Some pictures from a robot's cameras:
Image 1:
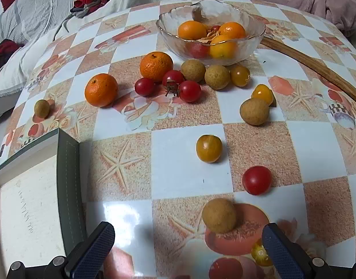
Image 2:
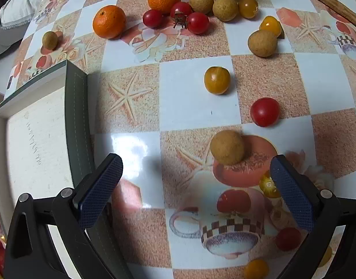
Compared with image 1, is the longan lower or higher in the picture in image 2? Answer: higher
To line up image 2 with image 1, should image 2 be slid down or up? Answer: down
